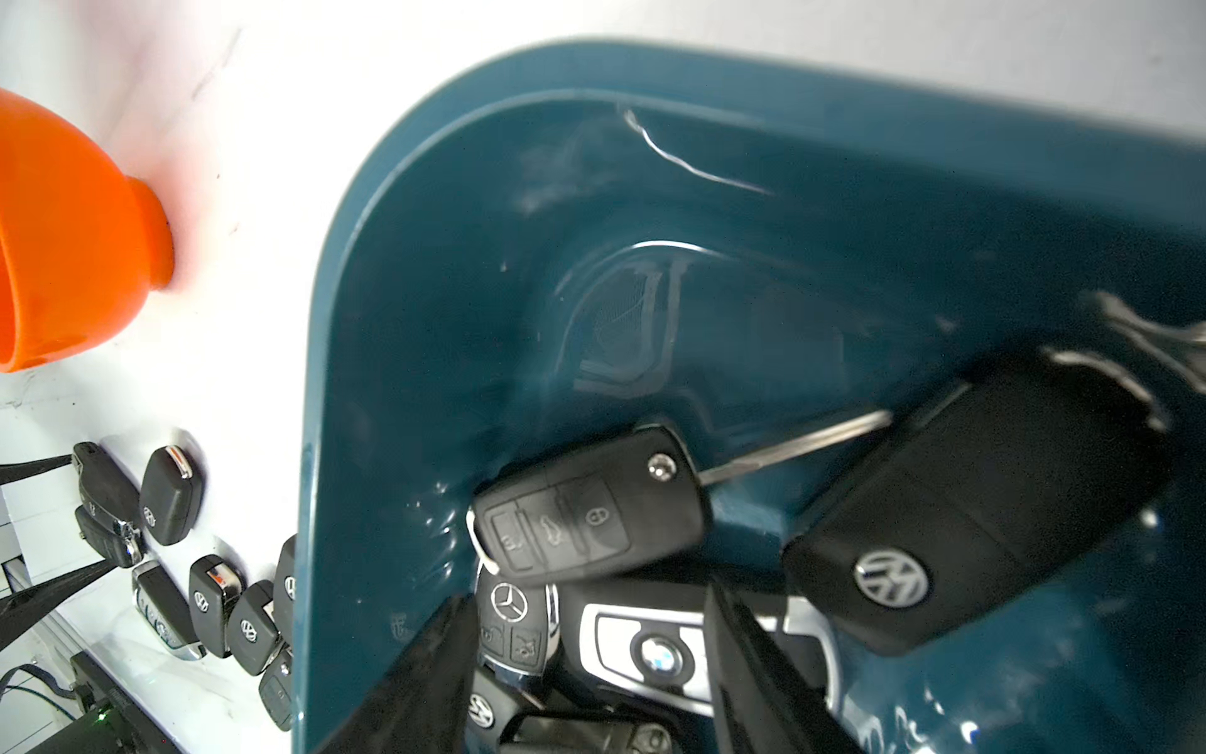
Operator: Would a finger opening of 2 cm be too small for the black flip car key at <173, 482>?
Options: No | Yes
Robot: Yes
Operator: Compared with the orange bowl at <85, 237>, is the black flip car key down or up in the picture?
Options: down | up
Robot: down
